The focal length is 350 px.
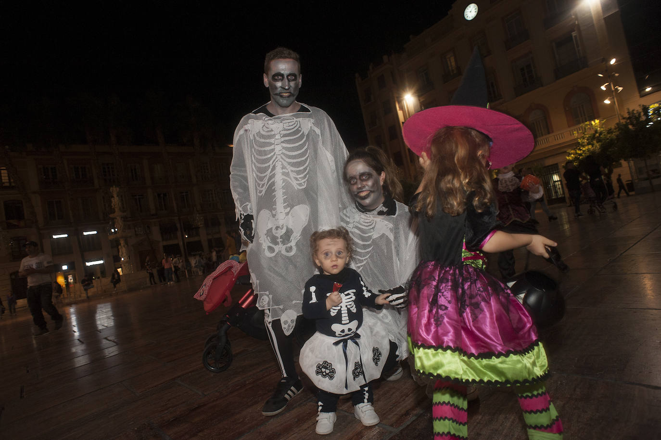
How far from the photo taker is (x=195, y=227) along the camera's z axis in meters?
37.5

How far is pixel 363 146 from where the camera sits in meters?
2.47

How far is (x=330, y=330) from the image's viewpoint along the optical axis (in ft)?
6.29

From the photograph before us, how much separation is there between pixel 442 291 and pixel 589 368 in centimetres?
113

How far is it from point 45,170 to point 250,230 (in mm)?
38784

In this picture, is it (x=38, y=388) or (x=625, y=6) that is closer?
(x=38, y=388)

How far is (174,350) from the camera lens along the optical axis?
3.88m

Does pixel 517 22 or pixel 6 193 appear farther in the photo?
pixel 6 193

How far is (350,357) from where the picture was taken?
6.12ft

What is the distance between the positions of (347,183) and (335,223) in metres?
0.33

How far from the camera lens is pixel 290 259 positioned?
210 cm

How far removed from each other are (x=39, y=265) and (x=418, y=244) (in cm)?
780

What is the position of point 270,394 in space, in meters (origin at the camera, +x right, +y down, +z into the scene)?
(-0.40, 1.16, 2.34)

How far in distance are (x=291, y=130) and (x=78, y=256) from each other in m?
36.9

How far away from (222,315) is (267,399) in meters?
3.55

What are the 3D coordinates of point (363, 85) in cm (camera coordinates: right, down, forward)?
(347, -1394, 3647)

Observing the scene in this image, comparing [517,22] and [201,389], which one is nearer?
[201,389]

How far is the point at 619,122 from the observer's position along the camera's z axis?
17.1m

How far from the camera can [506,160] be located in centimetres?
186

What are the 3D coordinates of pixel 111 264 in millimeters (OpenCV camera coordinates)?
(-20211, 4104, 32438)

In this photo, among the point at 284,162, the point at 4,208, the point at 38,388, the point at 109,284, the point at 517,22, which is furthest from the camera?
the point at 4,208

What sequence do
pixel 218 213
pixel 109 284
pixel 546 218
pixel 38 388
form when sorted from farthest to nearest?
pixel 218 213, pixel 109 284, pixel 546 218, pixel 38 388

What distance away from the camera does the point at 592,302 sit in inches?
115
